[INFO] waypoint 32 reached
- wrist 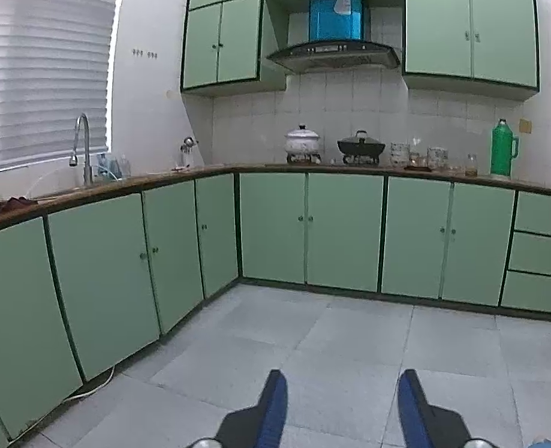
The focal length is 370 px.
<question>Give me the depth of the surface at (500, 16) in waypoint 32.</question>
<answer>Approximately 1.59 m.</answer>
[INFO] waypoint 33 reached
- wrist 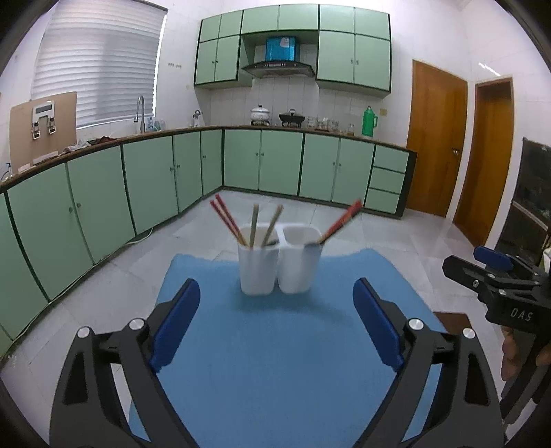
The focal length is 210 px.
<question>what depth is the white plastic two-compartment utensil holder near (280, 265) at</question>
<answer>0.37 m.</answer>
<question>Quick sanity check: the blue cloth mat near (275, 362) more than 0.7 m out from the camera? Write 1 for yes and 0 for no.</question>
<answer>0</answer>
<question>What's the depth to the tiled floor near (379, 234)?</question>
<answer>I'd estimate 1.74 m.</answer>
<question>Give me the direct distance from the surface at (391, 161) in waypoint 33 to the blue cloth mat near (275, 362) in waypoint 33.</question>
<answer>Just about 2.13 m.</answer>
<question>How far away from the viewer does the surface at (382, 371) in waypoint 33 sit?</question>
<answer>Looks like 0.24 m.</answer>
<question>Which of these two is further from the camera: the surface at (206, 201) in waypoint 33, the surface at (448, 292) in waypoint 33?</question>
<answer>I'd go with the surface at (206, 201) in waypoint 33.</answer>
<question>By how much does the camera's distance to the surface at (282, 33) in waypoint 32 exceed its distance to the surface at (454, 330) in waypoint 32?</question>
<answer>0.80 m more distance.</answer>
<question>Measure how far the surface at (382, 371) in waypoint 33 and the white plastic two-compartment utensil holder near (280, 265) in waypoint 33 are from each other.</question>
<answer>My estimate is 0.26 m.</answer>
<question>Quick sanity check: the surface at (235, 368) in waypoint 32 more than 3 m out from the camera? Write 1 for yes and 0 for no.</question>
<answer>0</answer>
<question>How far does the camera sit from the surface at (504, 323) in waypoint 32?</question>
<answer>It's about 1.71 m away.</answer>
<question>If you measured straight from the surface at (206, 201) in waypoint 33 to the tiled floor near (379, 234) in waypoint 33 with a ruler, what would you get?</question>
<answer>Straight line: 1.76 m.</answer>
